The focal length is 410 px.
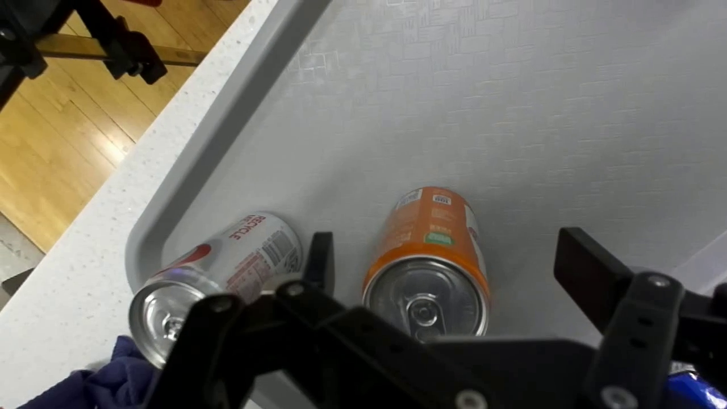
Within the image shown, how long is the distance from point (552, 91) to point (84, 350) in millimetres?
427

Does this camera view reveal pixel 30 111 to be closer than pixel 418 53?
No

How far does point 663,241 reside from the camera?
0.251 m

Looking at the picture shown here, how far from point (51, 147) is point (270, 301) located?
5.248 ft

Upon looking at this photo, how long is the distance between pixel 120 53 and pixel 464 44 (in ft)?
0.907

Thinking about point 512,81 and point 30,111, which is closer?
point 512,81

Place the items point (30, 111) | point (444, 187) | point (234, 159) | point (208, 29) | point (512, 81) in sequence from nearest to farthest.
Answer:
point (512, 81), point (444, 187), point (234, 159), point (208, 29), point (30, 111)

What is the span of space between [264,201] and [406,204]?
4.18 inches

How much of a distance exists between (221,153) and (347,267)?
118 millimetres

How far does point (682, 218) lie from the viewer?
0.245 m

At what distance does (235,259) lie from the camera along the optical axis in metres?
0.225

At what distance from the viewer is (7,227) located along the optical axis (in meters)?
1.469

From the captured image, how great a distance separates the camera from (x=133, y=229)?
0.300 meters

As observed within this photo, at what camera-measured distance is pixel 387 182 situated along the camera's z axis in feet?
0.892

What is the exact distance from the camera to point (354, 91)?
0.849 ft

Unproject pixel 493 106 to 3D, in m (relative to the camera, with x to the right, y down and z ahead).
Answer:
(0.075, -0.055, 0.246)

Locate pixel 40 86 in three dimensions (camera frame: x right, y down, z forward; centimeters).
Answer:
(-101.4, -35.3, 128.7)

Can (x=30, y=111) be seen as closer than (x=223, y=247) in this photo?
No

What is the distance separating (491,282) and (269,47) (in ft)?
0.674

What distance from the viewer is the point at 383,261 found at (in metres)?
0.179

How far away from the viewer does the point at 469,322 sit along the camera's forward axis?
0.177m

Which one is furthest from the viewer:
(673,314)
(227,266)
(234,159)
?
(234,159)

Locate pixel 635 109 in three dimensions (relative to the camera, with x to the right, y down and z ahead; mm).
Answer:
(151, -51, 233)
